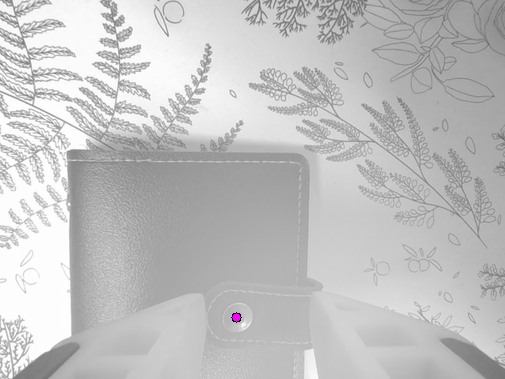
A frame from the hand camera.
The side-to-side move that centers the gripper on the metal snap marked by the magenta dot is 0.6 centimeters left.
